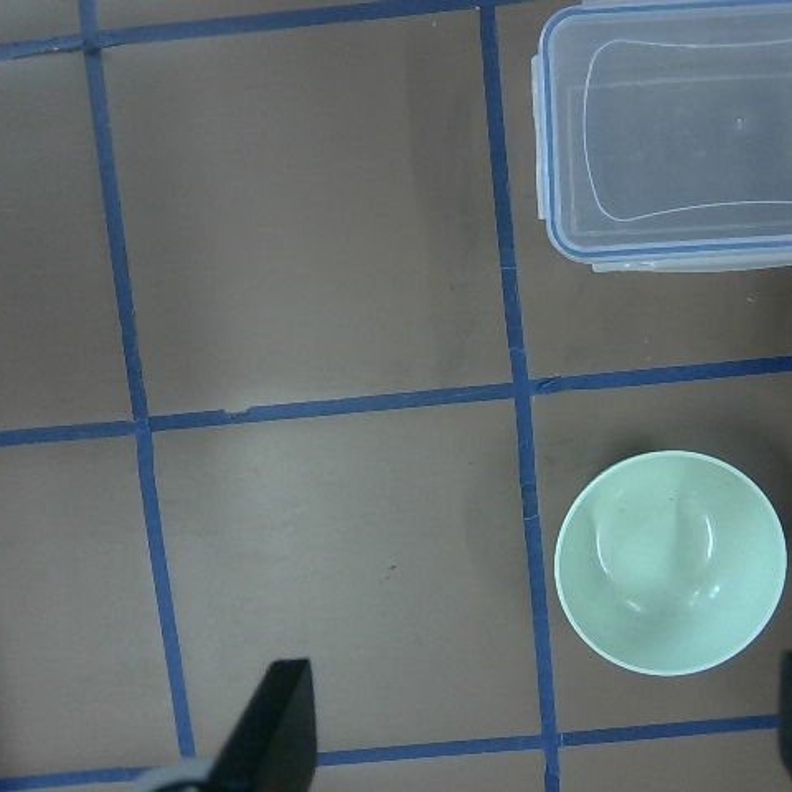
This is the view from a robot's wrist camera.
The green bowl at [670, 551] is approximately 13.4 centimeters in width.
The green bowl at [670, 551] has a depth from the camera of 49.8 centimeters.
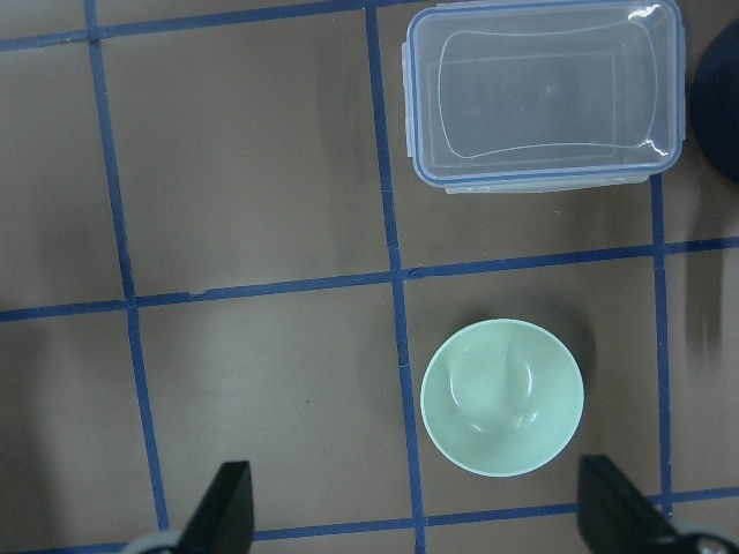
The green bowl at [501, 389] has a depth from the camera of 49.7 centimeters.
